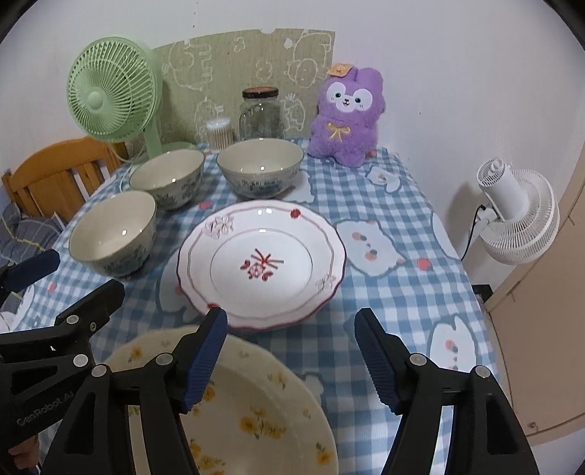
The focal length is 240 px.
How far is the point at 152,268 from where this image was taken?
0.27m

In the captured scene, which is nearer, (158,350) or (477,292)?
(158,350)

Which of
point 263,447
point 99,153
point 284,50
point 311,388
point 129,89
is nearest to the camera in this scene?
point 263,447

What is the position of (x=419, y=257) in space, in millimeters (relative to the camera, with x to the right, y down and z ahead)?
(170, 24, 286)

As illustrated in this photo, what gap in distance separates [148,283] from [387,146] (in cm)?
58.8

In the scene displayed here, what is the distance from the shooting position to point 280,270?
0.857ft

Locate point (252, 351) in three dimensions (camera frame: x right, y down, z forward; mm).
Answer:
(-30, 84, 160)

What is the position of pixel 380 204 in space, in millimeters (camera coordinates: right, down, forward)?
(142, -55, 368)

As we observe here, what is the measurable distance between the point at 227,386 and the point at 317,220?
0.20 metres

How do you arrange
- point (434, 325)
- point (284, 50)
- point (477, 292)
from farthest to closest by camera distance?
1. point (477, 292)
2. point (284, 50)
3. point (434, 325)

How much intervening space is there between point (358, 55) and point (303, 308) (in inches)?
20.31

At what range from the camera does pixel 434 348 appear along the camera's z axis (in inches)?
7.66

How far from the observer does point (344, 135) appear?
417 mm

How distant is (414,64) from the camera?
0.39m

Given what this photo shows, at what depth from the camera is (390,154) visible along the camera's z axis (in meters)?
0.51

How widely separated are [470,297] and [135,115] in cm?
57.5

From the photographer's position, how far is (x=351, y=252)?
0.29 meters

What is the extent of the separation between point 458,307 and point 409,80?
19.40 inches

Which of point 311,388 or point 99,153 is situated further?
point 99,153

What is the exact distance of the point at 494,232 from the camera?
46.8cm

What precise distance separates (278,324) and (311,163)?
0.34 m

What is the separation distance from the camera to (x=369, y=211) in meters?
0.35

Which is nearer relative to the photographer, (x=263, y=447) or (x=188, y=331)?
(x=263, y=447)
